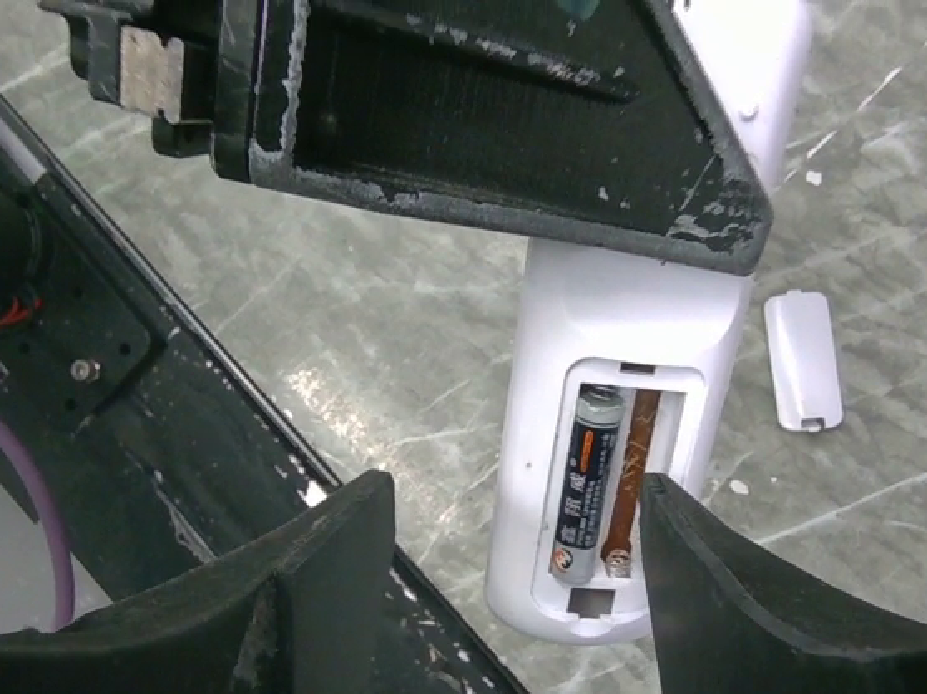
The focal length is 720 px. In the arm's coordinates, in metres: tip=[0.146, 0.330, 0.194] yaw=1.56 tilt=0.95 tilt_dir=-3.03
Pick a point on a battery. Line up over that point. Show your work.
Battery: at (602, 402)
Where the gripper would land: (512, 485)
Gap right in the picture ~ 0.019 m
Gap up in the picture ~ 0.017 m
Picture right, in the arm's axes = (cos(yaw), sin(yaw)) = (cos(1.56), sin(1.56)) = (0.011, 1.000)
Picture up, in the arm's axes = (-sin(yaw), cos(yaw)) = (-1.000, 0.011)
Move = gap right * picture right + gap up * picture up = 0.019 * (0.011, 1.000) + 0.017 * (-1.000, 0.011) = (-0.017, 0.019) m
Target = tip + move = (0.146, 0.330) + (-0.017, 0.019) = (0.129, 0.349) m
Length of the move = sqrt((-0.017)**2 + 0.019**2) = 0.025 m
Lined up already (within 0.02 m)? 0.025 >= 0.02, so no
